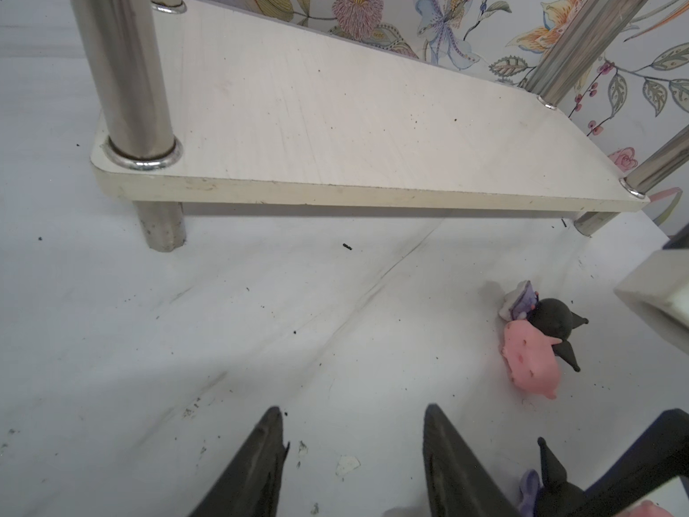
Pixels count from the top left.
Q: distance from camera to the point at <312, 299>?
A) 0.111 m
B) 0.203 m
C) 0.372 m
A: B)
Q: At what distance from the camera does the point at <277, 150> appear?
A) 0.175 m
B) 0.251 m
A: A)
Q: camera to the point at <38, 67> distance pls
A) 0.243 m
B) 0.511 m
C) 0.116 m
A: A)
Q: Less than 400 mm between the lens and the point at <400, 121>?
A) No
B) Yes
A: B)
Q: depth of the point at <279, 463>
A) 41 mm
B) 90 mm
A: B)
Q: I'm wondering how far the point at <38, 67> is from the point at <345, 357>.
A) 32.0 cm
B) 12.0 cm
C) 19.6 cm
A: A)
